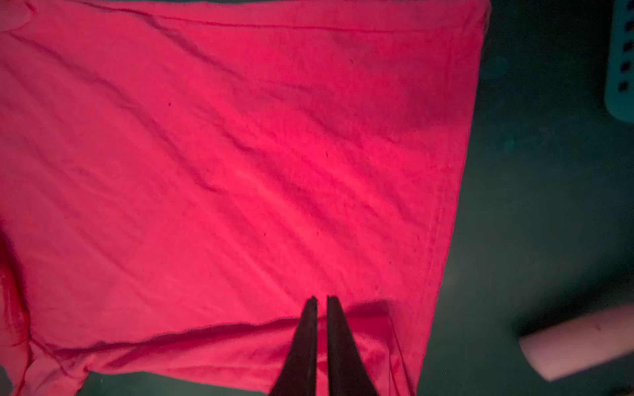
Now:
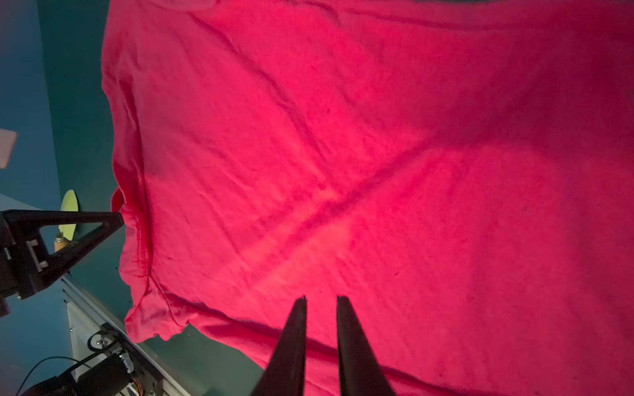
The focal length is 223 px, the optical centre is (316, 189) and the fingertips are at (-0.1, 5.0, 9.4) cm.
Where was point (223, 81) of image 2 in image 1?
[63, 96]
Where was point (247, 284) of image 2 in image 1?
[142, 298]
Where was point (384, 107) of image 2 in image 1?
[208, 94]
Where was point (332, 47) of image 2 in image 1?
[158, 48]
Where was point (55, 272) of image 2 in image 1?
out of view
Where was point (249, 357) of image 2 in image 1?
[156, 372]
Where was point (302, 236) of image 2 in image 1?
[181, 226]
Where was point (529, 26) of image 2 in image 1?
out of view
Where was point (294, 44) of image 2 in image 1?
[125, 49]
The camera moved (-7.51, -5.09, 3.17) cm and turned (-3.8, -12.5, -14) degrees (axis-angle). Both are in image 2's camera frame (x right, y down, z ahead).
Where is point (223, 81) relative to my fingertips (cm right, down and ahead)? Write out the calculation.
In image 1: (63, 96)
Lens distortion: small
With the camera's turn undone = (63, 96) rotated by (3.8, 12.5, 14) degrees = (172, 51)
Disparity in x = 172 - 223 = -51 px
Pixels from centre = 172 - 316 = -144 px
Depth = (focal length · move right - pixels from centre · move ahead) / disparity = (223 · (-7.51) - (-144) · 3.17) / (-51) = (-1674.73 - (-456.48)) / (-51) = -1218.25 / (-51) = 23.9 cm
Right of the camera ≈ -10.1 cm
Down from the camera ≈ -10.9 cm
From the fingertips = (right, down, depth) - fingertips = (-10.1, -10.9, 23.9) - (-0.1, 5.0, 9.4) = (-10.0, -15.9, 14.5) cm
If I closed now, would that point be between the fingertips? no
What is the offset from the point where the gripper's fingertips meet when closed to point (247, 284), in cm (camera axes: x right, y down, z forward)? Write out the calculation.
In image 1: (142, 298)
Lens distortion: small
With the camera's turn undone = (142, 298) rotated by (3.8, 12.5, 14) degrees = (197, 235)
Disparity in x = 197 - 247 = -50 px
Pixels from centre = 197 - 316 = -119 px
Depth = (focal length · move right - pixels from centre · move ahead) / disparity = (223 · (-7.51) - (-119) · 3.17) / (-50) = (-1674.73 - (-377.23)) / (-50) = -1297.5 / (-50) = 25.9 cm
Right of the camera ≈ -8.0 cm
Down from the camera ≈ 10.3 cm
From the fingertips = (right, down, depth) - fingertips = (-8.0, 10.3, 25.9) - (-0.1, 5.0, 9.4) = (-7.9, 5.3, 16.5) cm
If I closed now, would that point be between the fingertips? no
